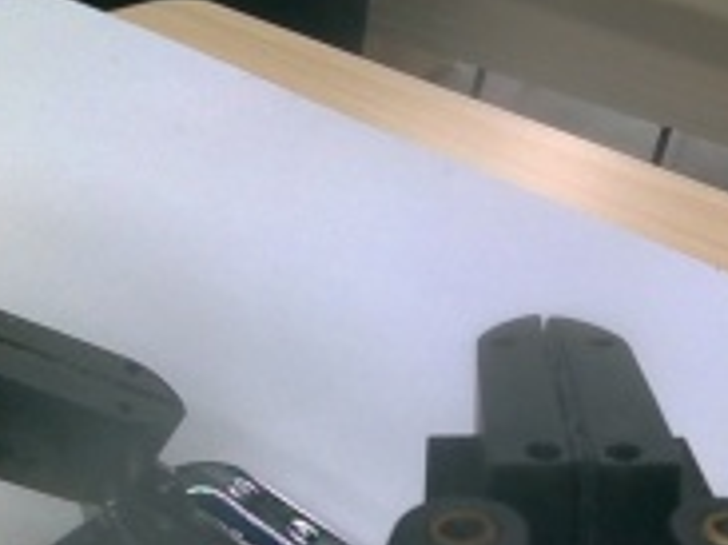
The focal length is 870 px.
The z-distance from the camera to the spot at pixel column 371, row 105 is 44.4 cm.
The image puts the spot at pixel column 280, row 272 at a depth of 28.4 cm.
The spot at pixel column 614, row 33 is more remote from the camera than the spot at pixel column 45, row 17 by 92.7 cm.
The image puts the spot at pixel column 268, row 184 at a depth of 32.9 cm.
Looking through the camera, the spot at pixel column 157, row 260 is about 28.8 cm away.
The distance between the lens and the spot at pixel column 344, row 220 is 31.1 cm.
